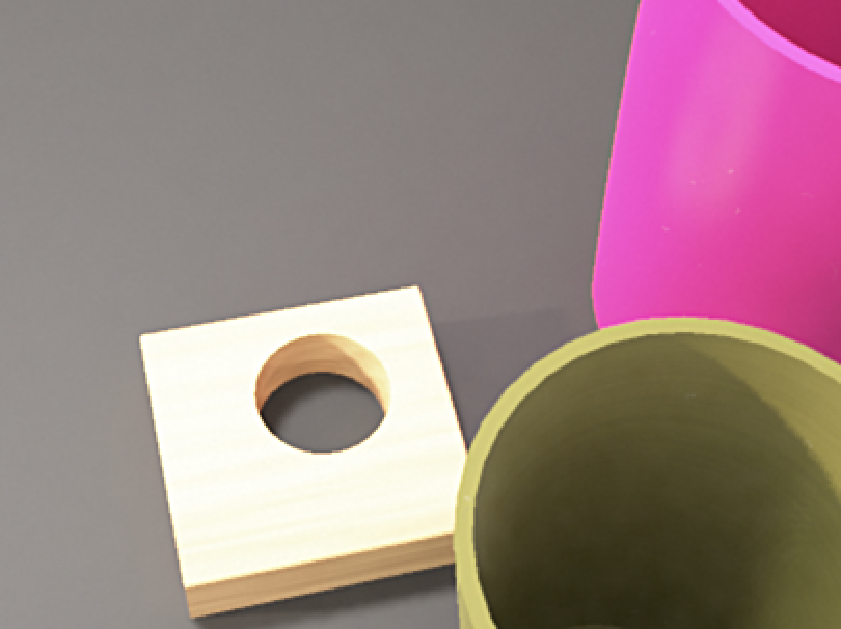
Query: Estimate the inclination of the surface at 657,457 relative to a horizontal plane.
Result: approx. 84 deg
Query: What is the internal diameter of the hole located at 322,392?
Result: approx. 3.2 cm
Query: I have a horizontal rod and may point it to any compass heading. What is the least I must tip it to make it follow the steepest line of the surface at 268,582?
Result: approx. 90 deg
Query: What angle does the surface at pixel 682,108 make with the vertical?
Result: approx. 2 deg
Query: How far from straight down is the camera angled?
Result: approx. 31 deg
